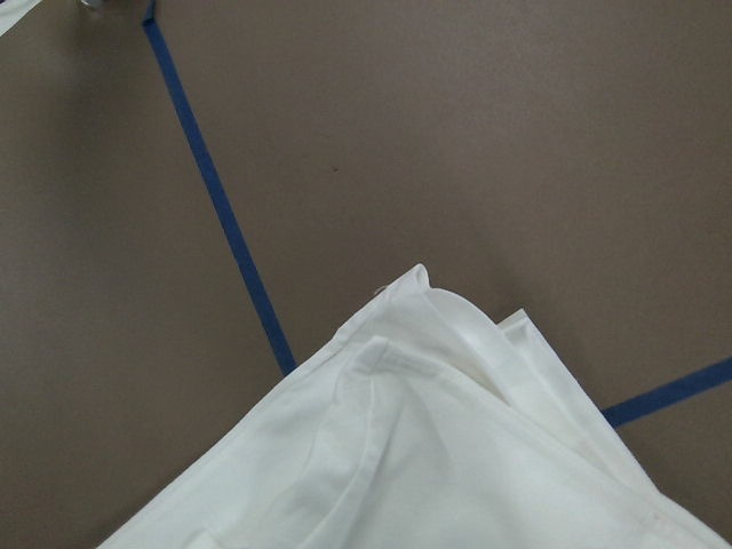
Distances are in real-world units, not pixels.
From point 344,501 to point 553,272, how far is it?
0.535 feet

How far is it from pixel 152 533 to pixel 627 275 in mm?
293

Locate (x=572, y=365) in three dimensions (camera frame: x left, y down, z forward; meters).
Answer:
(-0.104, 0.047, 0.269)

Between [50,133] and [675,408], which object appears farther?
[50,133]

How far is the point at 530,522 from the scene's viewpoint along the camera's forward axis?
0.851 ft

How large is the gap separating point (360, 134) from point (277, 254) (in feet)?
0.28

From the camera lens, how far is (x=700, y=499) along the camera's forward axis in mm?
248

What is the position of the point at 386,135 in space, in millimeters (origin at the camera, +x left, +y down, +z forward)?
(-11, -80, 307)

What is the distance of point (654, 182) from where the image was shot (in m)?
0.27

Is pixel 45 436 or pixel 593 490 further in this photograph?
pixel 45 436

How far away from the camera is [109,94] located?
0.35 metres

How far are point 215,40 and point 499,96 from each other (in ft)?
0.60

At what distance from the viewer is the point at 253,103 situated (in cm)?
32.9

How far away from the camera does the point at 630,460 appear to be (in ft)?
0.82

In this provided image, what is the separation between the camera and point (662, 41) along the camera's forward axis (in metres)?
0.28

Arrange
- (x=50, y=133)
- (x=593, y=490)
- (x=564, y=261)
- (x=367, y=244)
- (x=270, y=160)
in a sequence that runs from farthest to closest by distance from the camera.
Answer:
1. (x=50, y=133)
2. (x=270, y=160)
3. (x=367, y=244)
4. (x=564, y=261)
5. (x=593, y=490)

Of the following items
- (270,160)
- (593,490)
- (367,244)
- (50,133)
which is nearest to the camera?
(593,490)

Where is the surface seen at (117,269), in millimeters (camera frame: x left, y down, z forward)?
(158, -2, 335)

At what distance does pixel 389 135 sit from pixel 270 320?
128 millimetres

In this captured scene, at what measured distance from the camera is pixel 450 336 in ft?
0.92

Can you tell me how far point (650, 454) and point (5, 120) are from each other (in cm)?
45.2

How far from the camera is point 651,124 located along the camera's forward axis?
27.5 cm

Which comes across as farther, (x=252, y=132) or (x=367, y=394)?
(x=252, y=132)
